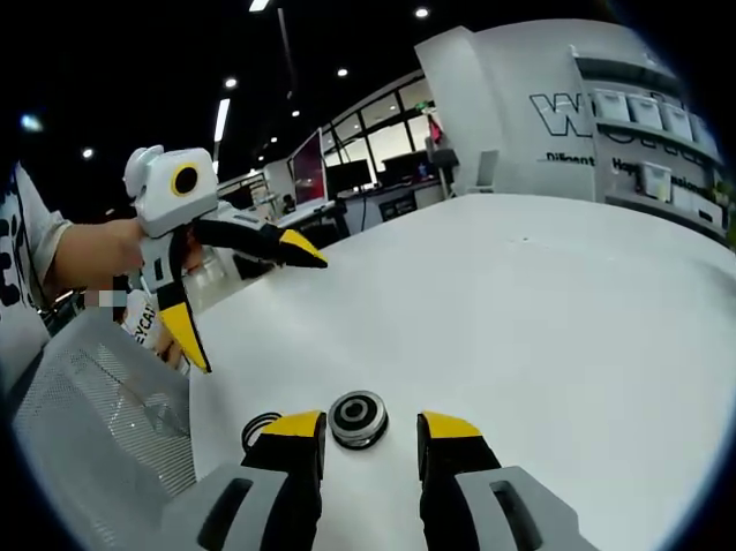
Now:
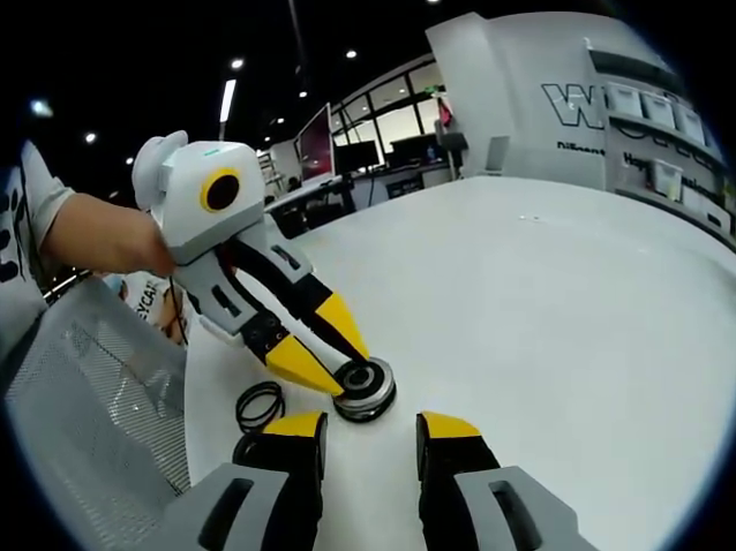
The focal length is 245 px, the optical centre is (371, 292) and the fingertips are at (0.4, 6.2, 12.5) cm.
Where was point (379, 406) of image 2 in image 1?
[374, 435]
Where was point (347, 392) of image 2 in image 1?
[344, 423]
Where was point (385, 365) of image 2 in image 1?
[378, 399]
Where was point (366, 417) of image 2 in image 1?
[361, 445]
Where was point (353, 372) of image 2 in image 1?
[349, 405]
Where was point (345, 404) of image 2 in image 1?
[341, 433]
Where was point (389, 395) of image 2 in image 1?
[382, 425]
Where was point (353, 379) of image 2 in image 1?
[349, 412]
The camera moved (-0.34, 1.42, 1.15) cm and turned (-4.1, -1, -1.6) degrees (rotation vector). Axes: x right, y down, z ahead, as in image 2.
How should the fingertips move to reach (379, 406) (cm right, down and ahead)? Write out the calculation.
Same point in image 1: (374, 435)
Lens distortion: too large to triangulate
Depth ≈ 13.6 cm
Right of the camera ≈ 0.5 cm
Down from the camera ≈ 6.9 cm
Offset = (right, down, depth) - fingertips = (0.5, 6.9, 13.6) - (0.4, 6.2, 12.5) = (0.1, 0.7, 1.1) cm
Between the fingers? maybe
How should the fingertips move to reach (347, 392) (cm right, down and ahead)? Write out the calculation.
Same point in image 1: (344, 423)
Lens distortion: too large to triangulate
Depth ≈ 14.1 cm
Right of the camera ≈ -1.4 cm
Down from the camera ≈ 6.1 cm
Offset = (right, down, depth) - fingertips = (-1.4, 6.1, 14.1) - (0.4, 6.2, 12.5) = (-1.8, -0.1, 1.6) cm
Between the fingers? no
